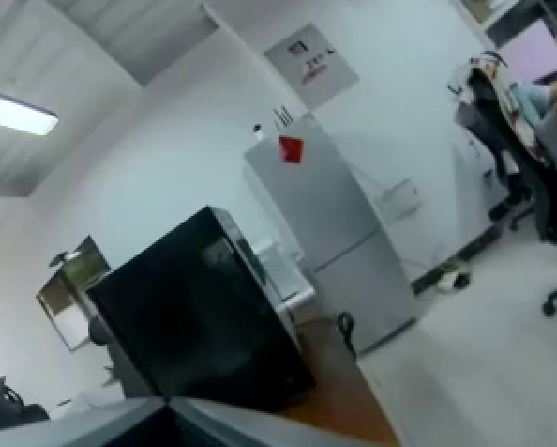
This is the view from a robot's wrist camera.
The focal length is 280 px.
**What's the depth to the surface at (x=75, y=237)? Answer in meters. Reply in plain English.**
The surface at (x=75, y=237) is at a depth of 2.19 m.

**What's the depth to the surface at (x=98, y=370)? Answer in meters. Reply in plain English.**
The surface at (x=98, y=370) is at a depth of 2.16 m.

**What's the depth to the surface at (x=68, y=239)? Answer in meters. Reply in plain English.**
The surface at (x=68, y=239) is at a depth of 2.18 m.

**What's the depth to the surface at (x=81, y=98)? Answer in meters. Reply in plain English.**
The surface at (x=81, y=98) is at a depth of 1.95 m.

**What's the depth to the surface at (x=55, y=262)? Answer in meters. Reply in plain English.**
The surface at (x=55, y=262) is at a depth of 1.86 m.

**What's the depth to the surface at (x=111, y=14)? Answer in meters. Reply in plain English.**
The surface at (x=111, y=14) is at a depth of 1.57 m.

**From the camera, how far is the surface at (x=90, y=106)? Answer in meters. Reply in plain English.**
The distance from the camera to the surface at (x=90, y=106) is 2.10 m.

